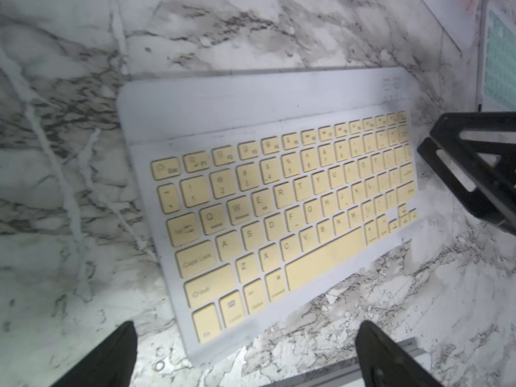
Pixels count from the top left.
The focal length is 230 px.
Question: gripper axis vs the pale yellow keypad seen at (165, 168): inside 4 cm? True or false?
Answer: false

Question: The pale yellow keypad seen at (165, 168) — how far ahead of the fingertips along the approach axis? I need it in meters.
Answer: 0.053 m in the pointing direction.

